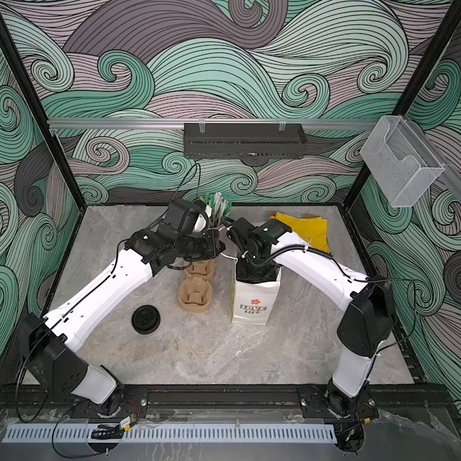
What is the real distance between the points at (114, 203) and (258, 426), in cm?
99.2
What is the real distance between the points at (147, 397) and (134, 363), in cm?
10.2
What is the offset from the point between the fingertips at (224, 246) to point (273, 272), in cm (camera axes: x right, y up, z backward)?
12.0, -6.0, 4.6
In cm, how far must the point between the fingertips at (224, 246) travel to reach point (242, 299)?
16.4
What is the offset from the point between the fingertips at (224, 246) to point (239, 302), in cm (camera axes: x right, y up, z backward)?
4.5, -15.8, -4.2
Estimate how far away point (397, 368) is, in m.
0.810
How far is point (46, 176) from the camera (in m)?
1.013
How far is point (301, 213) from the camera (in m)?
1.205
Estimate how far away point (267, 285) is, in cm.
69.5
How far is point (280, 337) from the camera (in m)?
0.875
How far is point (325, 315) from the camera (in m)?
0.911
